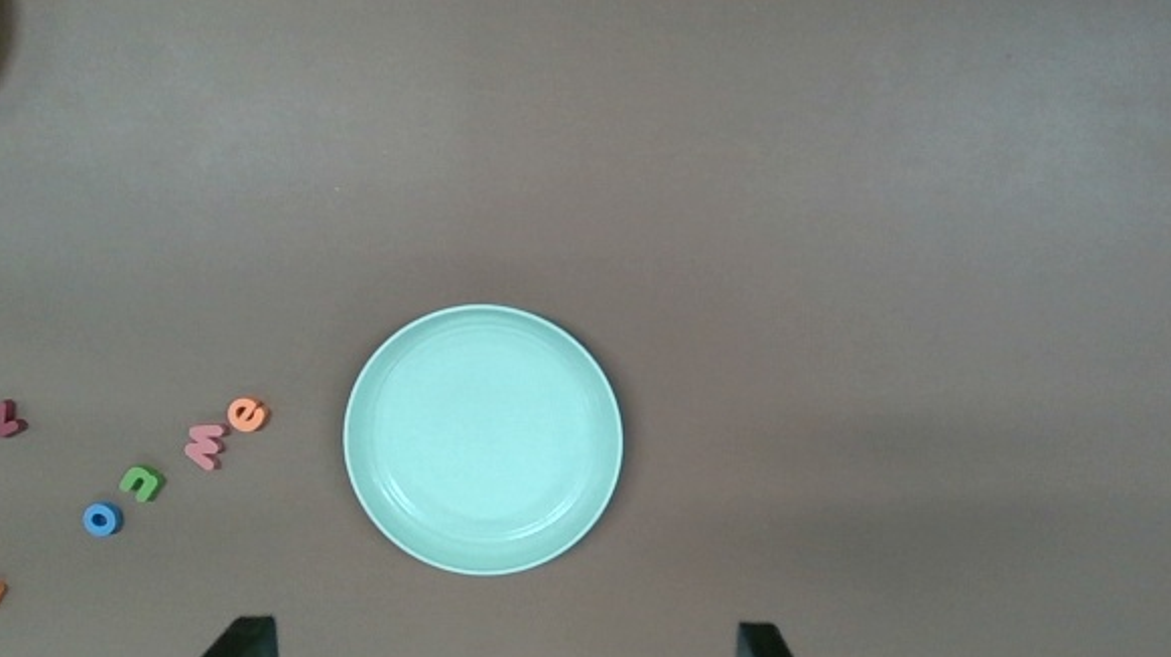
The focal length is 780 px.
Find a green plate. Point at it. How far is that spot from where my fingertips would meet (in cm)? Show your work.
Where the fingertips would meet: at (513, 639), depth ~ 16.4 cm
Green plate: at (484, 438), depth ~ 57.7 cm
Ahead = object depth - fingertip depth = 57.7 - 16.4 = 41.3 cm
Right of the fingertips ~ -4.9 cm
Down from the fingertips ~ 0.1 cm
Total distance = sqrt(ahead**2 + right**2 + down**2) = sqrt(41.3**2 + (-4.9)**2 + 0.1**2) = 41.6 cm
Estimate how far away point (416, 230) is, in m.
0.561
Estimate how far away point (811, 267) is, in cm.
56.1
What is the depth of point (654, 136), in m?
0.549
